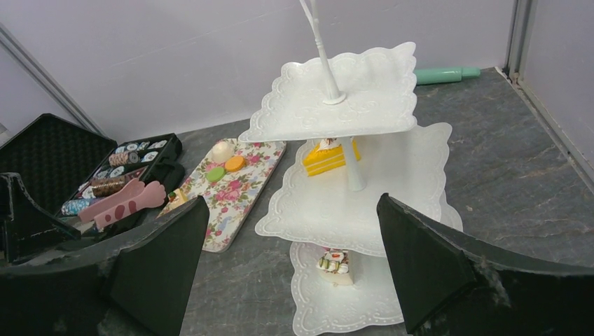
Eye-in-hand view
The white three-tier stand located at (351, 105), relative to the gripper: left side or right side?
right
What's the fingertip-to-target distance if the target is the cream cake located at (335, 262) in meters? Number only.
0.28
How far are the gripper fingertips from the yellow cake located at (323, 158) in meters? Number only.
0.25
